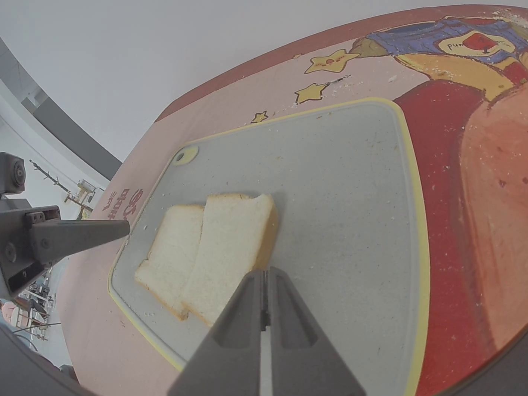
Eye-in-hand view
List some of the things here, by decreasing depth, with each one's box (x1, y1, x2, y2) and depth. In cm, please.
1. white bread slice: [135, 205, 204, 320]; 11.4 cm
2. white bread slice: [182, 194, 279, 326]; 10.3 cm

